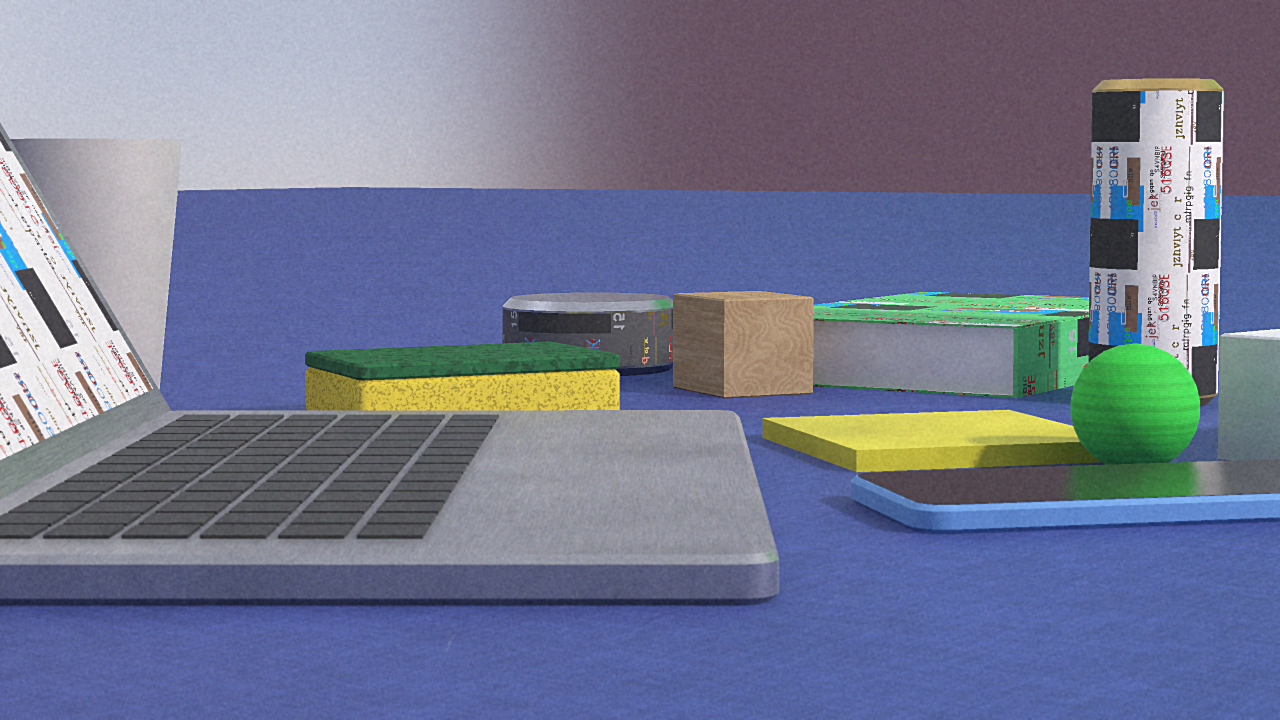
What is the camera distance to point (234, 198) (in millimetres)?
5438

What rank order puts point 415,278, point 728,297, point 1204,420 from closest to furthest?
point 1204,420, point 728,297, point 415,278

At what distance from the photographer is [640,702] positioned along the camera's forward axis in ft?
1.485

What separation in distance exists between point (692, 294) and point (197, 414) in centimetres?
27.2

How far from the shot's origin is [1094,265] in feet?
3.210

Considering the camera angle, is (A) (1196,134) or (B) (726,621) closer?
(B) (726,621)

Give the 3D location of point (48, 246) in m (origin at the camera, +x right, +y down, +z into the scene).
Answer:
(-0.205, -0.039, 0.819)

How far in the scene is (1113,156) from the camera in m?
0.964

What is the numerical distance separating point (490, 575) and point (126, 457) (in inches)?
8.26

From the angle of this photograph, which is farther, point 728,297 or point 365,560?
point 728,297

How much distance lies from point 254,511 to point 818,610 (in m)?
0.156

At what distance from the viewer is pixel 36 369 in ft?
2.393

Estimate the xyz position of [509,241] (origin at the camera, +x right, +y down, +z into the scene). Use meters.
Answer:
(-0.154, -0.140, 2.786)

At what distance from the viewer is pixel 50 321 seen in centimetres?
77.2

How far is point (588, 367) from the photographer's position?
36.41 inches

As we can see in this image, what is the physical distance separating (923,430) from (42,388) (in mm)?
302

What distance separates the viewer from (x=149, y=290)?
3.096 ft

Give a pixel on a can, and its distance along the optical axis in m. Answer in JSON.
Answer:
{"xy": [1157, 220], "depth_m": 0.956}
